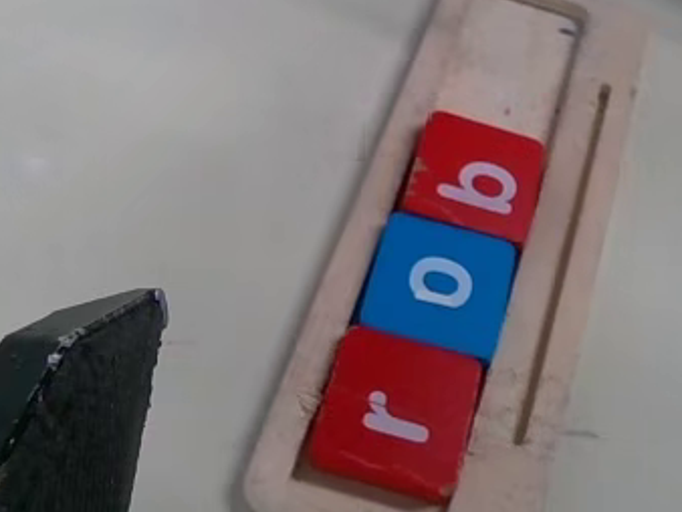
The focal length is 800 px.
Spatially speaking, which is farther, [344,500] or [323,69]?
[323,69]

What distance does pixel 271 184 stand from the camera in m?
0.186

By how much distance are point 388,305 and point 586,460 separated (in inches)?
2.03

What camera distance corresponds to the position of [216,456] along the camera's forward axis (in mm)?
155

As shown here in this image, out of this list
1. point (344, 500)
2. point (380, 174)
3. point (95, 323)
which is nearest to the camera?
point (95, 323)

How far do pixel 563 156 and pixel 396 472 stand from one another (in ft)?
0.297

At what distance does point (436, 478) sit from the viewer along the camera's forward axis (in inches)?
5.99

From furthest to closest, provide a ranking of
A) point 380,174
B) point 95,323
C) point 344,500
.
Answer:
1. point 380,174
2. point 344,500
3. point 95,323

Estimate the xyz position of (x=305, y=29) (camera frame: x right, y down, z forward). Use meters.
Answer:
(-0.009, -0.060, 0.210)

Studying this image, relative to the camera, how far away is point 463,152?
7.42 inches

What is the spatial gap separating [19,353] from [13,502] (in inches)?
0.60

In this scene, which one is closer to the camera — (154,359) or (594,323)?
(154,359)

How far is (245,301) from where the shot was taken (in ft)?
0.561

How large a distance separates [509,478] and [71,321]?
103 millimetres

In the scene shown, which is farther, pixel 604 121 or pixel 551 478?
pixel 604 121

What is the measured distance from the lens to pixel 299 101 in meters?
0.199

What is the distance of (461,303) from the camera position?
0.560 feet

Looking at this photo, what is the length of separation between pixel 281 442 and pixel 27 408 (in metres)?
0.092

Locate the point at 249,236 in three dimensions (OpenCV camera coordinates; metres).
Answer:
(-0.020, -0.004, 0.179)

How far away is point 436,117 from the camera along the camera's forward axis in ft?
0.629

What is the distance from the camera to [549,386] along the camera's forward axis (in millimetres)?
167

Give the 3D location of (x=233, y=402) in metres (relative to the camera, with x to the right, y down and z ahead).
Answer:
(-0.022, 0.029, 0.160)
